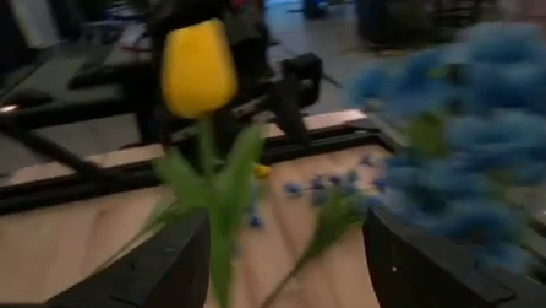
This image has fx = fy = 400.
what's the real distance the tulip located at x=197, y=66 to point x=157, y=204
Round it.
18 inches.

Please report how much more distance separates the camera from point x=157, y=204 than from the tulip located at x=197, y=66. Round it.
17 inches.

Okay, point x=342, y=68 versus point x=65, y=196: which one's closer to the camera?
Point x=65, y=196.

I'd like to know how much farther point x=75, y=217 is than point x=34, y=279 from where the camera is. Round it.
5 inches.

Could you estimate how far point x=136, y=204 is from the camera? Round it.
25 inches.

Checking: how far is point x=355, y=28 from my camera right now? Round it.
198 inches.

